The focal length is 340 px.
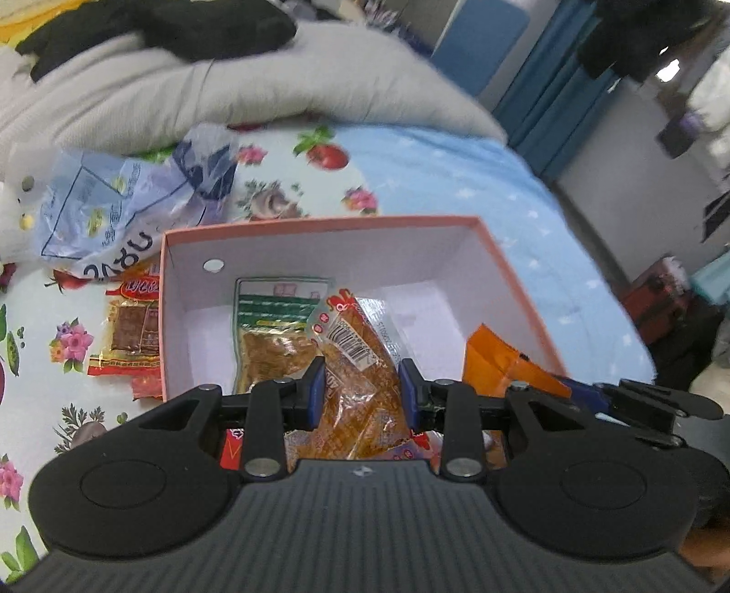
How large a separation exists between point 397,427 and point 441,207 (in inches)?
17.44

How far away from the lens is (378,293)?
1.290 feet

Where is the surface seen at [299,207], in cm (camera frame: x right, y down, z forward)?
(-8.5, -10.4, 43.7)

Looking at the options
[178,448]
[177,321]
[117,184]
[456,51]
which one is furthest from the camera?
[456,51]

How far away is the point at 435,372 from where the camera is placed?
14.22 inches

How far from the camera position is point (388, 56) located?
2.185 feet

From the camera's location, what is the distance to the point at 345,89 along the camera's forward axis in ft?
1.717

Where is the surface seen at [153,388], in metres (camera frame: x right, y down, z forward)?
(-0.182, 0.088, 0.245)

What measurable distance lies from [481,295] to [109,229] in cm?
42.3

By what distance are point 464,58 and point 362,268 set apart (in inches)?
58.45

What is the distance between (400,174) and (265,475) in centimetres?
53.8

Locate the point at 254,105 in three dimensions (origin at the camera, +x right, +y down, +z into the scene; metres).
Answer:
(-0.168, -0.280, 0.454)

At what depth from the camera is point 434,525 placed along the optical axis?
45 millimetres

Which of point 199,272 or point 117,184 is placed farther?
point 117,184

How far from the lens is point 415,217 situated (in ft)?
1.035

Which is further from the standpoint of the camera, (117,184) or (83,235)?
(117,184)

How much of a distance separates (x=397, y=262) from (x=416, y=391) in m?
0.263

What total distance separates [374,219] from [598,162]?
2086 millimetres

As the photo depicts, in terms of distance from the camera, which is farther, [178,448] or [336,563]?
[178,448]

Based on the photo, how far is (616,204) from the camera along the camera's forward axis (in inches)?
64.08

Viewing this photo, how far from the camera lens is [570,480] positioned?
0.050 meters

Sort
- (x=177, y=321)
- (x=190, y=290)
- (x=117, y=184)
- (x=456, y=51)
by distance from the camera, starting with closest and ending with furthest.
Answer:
(x=177, y=321), (x=190, y=290), (x=117, y=184), (x=456, y=51)

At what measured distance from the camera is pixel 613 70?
0.869 m
